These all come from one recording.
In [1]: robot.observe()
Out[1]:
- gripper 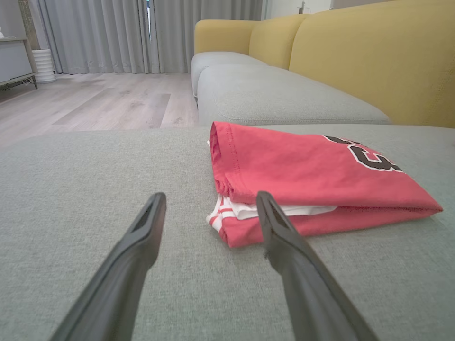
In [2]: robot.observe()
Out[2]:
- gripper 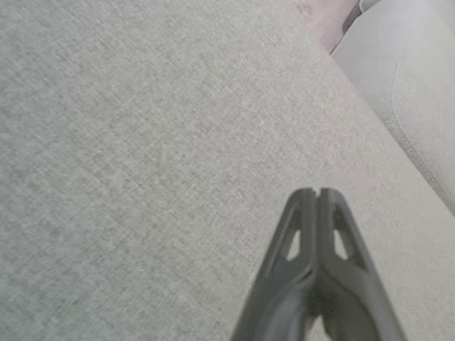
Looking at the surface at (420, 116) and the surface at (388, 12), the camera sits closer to the surface at (420, 116).
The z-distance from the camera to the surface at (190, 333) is 0.5 ft.
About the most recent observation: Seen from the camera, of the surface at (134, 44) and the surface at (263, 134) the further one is the surface at (263, 134).
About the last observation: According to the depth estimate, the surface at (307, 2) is 5.2 ft from the camera.
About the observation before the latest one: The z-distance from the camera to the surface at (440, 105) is 2.2 ft.
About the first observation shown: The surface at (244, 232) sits 0.6 ft from the camera.
